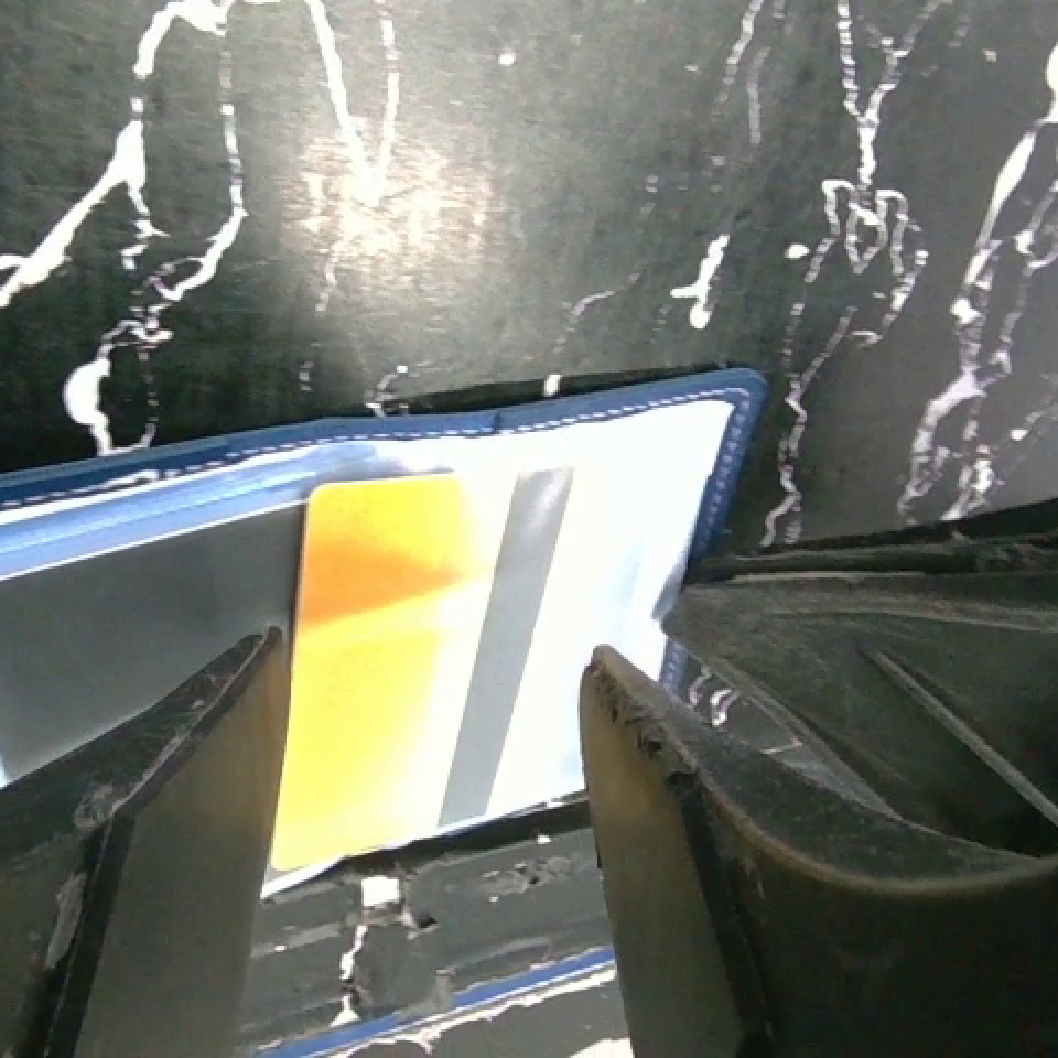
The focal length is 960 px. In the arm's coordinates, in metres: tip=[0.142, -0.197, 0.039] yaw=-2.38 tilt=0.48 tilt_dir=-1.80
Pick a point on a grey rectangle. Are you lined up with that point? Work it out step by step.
Grey rectangle: at (91, 633)
Going straight down, the gripper lands at: (385, 585)
Offset right in the image ≈ -0.048 m
Offset up in the image ≈ 0.005 m, after correcting for the viewing angle (in raw pixels, the point is below the landing spot)
Image right, in the arm's axes = (cos(yaw), sin(yaw)) = (cos(-2.38), sin(-2.38)) = (-0.724, -0.690)
Image up, in the arm's axes = (-sin(yaw), cos(yaw)) = (0.690, -0.724)
Move = offset right × image right + offset up × image up = -0.048 × (-0.724, -0.690) + 0.005 × (0.690, -0.724) = (0.038, 0.029) m
Target = tip + move = (0.142, -0.197) + (0.038, 0.029) = (0.180, -0.168) m
Length of the move = √(0.038² + 0.029²) = 0.048 m
Lined up (within 0.02 m)? 0.048 ≥ 0.02, so no
